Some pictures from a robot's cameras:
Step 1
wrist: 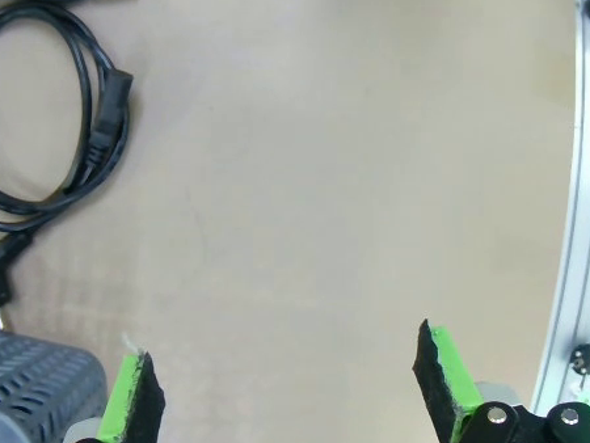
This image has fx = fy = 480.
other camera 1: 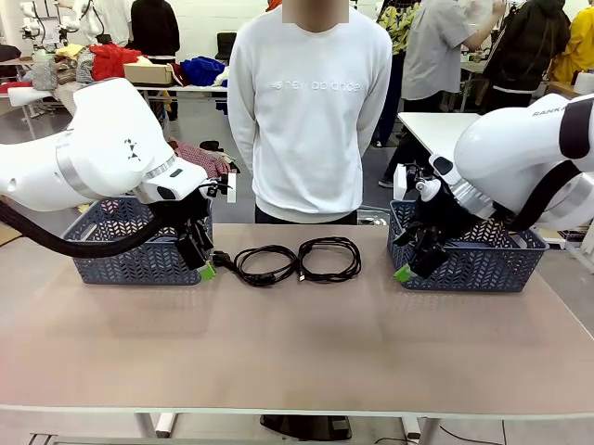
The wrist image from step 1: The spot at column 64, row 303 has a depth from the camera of 12 inches.
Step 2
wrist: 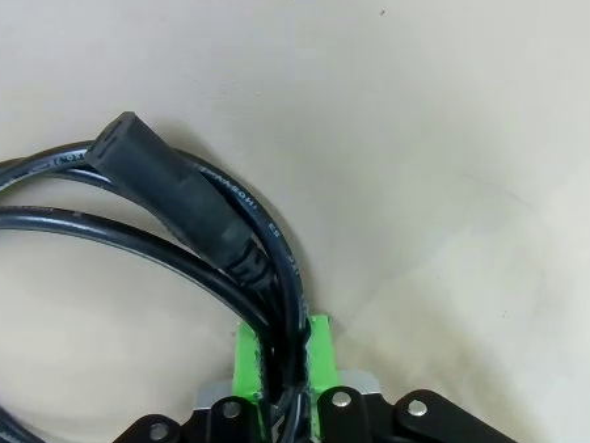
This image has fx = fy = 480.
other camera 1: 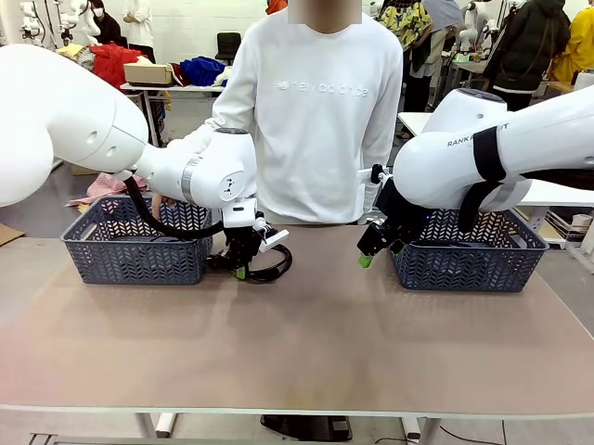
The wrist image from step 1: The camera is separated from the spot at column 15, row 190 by 11 inches.
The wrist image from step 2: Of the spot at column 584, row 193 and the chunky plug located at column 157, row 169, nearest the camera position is the chunky plug located at column 157, row 169.
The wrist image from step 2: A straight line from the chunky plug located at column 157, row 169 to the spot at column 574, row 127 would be 5 inches long.
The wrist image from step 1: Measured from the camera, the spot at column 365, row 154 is 12 inches away.
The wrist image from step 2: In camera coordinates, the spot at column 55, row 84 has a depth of 5 inches.
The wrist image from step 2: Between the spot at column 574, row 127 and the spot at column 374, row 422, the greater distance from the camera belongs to the spot at column 574, row 127.
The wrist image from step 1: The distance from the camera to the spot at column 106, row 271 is 12 inches.
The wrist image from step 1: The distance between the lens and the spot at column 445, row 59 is 12 inches.
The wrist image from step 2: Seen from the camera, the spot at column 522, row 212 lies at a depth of 6 inches.
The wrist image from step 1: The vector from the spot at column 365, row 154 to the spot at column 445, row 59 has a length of 3 inches.
